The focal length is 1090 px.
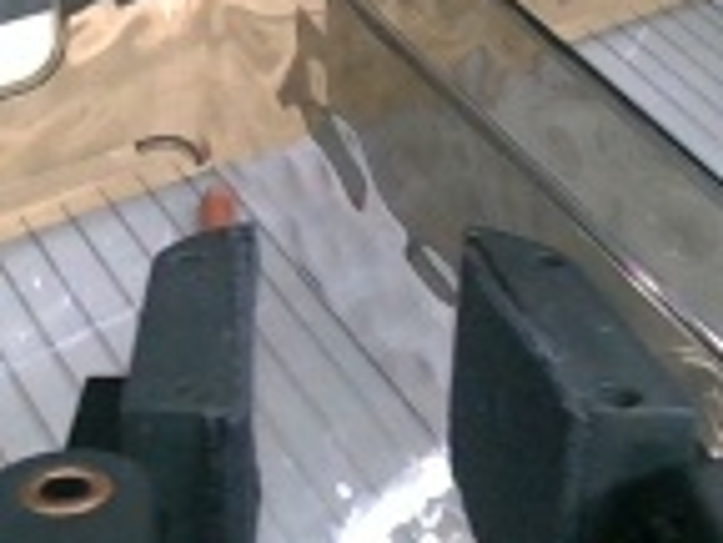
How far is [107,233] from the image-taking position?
0.248m

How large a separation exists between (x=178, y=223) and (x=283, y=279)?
0.094ft

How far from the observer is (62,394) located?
219mm

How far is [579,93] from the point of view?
199mm

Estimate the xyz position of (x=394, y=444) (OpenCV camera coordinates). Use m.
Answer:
(0.006, 0.036, 0.227)

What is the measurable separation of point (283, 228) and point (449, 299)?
0.058 metres

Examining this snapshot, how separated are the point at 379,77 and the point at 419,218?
27 millimetres

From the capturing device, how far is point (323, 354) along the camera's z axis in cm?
23.8

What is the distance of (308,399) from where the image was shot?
23.0cm

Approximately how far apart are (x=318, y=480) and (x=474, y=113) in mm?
81

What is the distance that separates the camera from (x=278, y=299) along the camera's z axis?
0.804 ft

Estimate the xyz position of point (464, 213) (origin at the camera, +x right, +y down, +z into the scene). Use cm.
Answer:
(1.8, -1.0, 19.6)

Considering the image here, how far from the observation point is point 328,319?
0.244m

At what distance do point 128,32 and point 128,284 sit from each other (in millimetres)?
55

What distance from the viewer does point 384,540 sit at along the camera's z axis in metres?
0.213

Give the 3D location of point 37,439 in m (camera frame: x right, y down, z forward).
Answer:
(-0.065, 0.033, 0.213)

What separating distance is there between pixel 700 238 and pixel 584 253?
0.082 ft

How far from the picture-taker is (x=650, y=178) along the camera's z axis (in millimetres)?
193
